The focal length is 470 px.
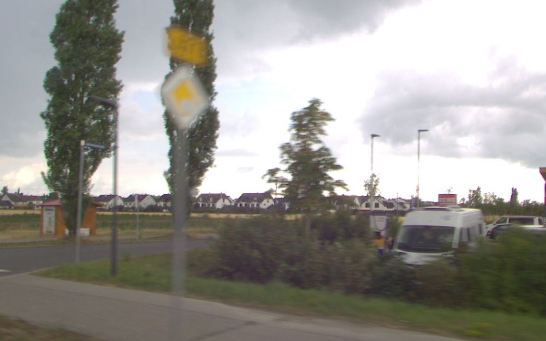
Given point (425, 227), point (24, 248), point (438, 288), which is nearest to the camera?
point (438, 288)

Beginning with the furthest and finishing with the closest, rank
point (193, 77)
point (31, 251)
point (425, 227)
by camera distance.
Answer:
point (31, 251), point (425, 227), point (193, 77)

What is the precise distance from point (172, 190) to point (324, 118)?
18.2 m

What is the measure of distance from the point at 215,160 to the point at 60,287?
20.7 meters

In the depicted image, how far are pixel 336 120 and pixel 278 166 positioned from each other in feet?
7.24

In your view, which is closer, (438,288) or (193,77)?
(193,77)

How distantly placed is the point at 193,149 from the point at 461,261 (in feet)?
68.1

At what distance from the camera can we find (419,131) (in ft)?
114

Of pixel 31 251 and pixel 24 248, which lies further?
pixel 24 248

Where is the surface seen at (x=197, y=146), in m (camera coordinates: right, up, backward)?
(-4.84, 1.45, -30.67)

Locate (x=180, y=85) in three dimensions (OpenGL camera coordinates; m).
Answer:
(-0.77, 0.69, -4.04)

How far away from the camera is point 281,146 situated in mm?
14198

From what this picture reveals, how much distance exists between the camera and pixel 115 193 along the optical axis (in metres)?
11.2

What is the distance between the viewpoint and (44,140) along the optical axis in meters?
24.8

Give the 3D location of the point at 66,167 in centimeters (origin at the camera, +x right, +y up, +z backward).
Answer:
(-1077, 10, -2528)

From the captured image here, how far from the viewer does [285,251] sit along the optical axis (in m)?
10.9

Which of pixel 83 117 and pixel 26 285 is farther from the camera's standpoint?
pixel 83 117

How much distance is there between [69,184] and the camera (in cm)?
2426

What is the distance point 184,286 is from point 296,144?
5999 millimetres

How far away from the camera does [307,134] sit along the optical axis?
45.7ft

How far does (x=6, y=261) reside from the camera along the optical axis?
605 inches

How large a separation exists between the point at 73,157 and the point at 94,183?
179 cm

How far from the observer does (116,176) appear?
11.2 metres
